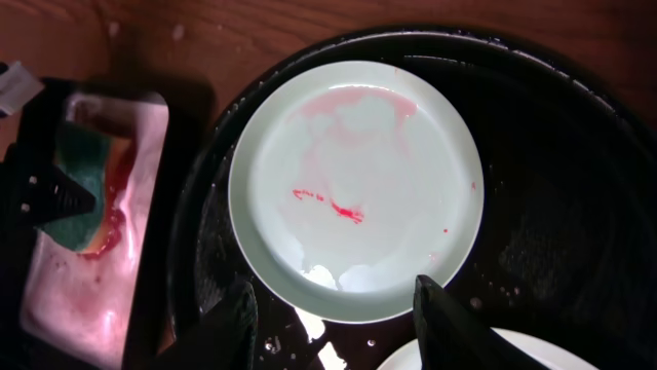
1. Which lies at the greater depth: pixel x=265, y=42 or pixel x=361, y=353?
Pixel x=265, y=42
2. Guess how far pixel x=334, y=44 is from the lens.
24.7 cm
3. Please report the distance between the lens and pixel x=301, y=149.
26.5 cm
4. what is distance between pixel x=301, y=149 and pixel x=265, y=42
10.6 cm
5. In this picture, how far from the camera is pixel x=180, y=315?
28.4 cm
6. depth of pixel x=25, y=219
23.4 cm
